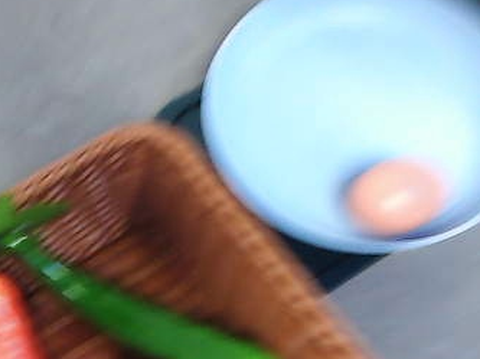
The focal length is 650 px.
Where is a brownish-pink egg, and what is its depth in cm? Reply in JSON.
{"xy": [395, 196], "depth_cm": 37.9}
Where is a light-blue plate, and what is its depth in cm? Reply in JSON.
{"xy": [368, 72], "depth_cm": 45.8}
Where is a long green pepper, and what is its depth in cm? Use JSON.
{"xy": [152, 326], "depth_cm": 35.1}
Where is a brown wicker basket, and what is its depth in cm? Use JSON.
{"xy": [195, 245], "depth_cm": 37.9}
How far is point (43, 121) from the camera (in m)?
0.450
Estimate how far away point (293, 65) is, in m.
0.459
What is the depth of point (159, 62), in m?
0.468
